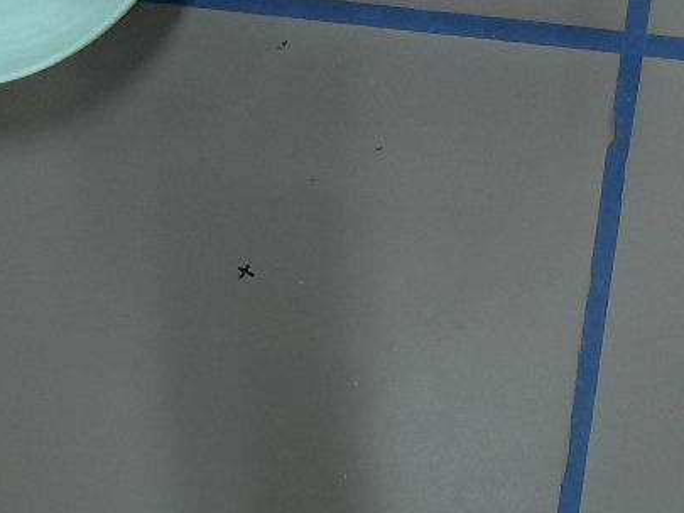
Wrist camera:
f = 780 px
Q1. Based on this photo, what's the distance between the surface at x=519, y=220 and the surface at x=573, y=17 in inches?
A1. 3.7 in

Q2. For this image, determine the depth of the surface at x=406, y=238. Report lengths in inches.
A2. 14.4 in

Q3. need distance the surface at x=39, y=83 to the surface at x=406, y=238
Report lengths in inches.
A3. 7.3 in

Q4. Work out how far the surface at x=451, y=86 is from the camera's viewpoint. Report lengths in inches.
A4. 14.1 in

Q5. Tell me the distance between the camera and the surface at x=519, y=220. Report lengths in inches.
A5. 14.1 in

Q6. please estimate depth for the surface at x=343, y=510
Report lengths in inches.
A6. 14.9 in

